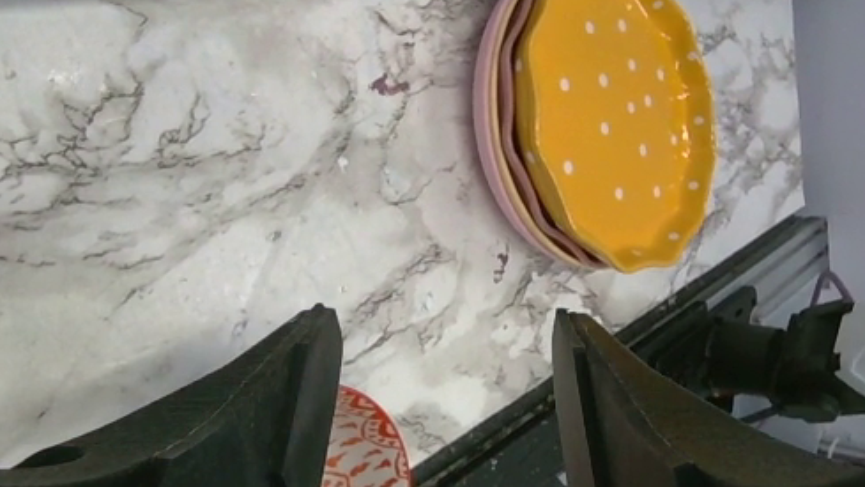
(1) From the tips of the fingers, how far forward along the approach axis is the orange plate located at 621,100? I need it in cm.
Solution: 26.7
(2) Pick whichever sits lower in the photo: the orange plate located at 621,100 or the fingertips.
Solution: the fingertips
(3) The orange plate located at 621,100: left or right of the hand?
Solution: right
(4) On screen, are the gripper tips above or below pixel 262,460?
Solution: above
